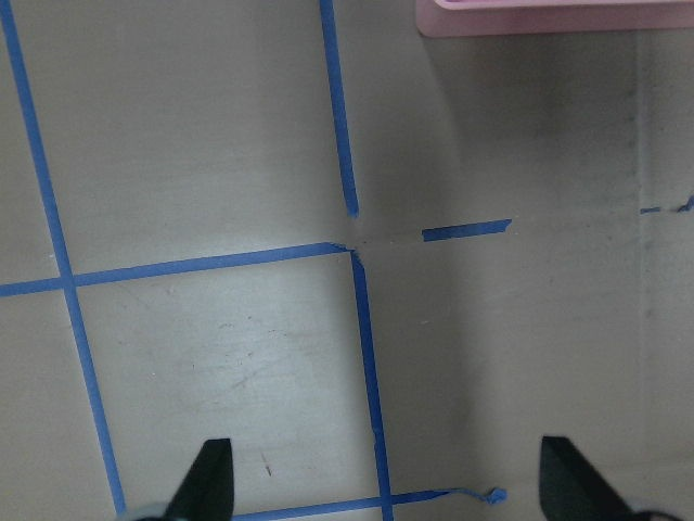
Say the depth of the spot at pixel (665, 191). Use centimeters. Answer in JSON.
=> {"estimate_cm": 41.6}
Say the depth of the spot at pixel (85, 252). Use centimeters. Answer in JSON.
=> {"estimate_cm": 41.4}
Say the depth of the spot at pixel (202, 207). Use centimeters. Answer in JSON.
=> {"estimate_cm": 40.9}
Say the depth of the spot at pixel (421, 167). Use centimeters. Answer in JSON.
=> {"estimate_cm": 40.8}
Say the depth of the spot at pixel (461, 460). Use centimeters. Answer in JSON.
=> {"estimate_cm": 45.9}
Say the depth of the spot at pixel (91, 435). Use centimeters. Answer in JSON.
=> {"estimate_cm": 44.5}
